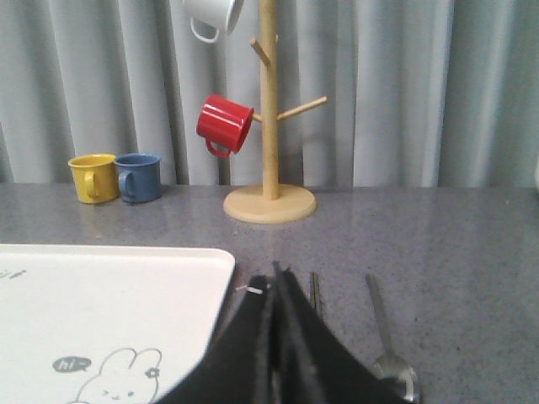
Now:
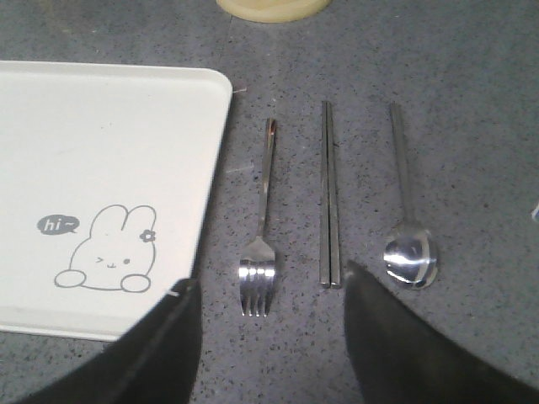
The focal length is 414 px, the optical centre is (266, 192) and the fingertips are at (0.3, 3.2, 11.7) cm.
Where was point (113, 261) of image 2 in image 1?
[118, 394]
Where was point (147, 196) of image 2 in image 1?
[155, 341]
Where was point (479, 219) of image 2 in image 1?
[453, 359]
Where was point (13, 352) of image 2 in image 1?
out of view
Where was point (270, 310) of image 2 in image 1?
out of view
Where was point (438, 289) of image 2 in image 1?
out of view
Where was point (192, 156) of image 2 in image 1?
[197, 311]
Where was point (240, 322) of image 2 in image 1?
out of view
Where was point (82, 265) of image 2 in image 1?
[88, 397]
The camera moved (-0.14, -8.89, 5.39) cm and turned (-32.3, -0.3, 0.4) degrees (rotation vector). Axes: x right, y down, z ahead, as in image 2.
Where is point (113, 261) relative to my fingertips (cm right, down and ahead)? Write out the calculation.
In image 1: (118, 394)
Lens distortion: small
With the camera's turn undone = (118, 394) rotated by (32.3, 0.3, -0.4) degrees = (135, 147)
Disparity in y = 147 − 261 = -114 px
Pixels from centre = 147 − 192 = -45 px
Depth = (focal length × move down − pixels from centre × move ahead) ÷ disparity = (414 × (-8.89) − (-45) × 5.39) ÷ (-114) = (-3680.46 − (-242.55)) ÷ (-114) = -3437.91 ÷ (-114) = 30.2 cm
Right of the camera = (x − centre x) × depth ÷ focal length = (113 − 266) × 30.2 ÷ 414 = -11.2 cm
Down from the camera = (y − centre y) × depth ÷ focal length = (261 − 192) × 30.2 ÷ 414 = 5.0 cm
From the fingertips = (right, down, depth) − fingertips = (-11.2, 5.0, 30.2) − (0.3, 3.2, 11.7) = (-11.5, 1.8, 18.5) cm
Between the fingers? no
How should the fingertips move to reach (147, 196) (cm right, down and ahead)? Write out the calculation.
In image 1: (155, 341)
Lens distortion: small
With the camera's turn undone = (155, 341) rotated by (32.3, 0.3, -0.4) degrees = (162, 101)
Disparity in y = 101 − 196 = -95 px
Pixels from centre = 101 − 192 = -91 px
Depth = (focal length × move down − pixels from centre × move ahead) ÷ disparity = (414 × (-8.89) − (-91) × 5.39) ÷ (-95) = (-3680.46 − (-490.49)) ÷ (-95) = -3189.97 ÷ (-95) = 33.6 cm
Right of the camera = (x − centre x) × depth ÷ focal length = (147 − 266) × 33.6 ÷ 414 = -9.7 cm
Down from the camera = (y − centre y) × depth ÷ focal length = (196 − 192) × 33.6 ÷ 414 = 0.3 cm
From the fingertips = (right, down, depth) − fingertips = (-9.7, 0.3, 33.6) − (0.3, 3.2, 11.7) = (-10.0, -2.9, 21.9) cm
Between the fingers? no
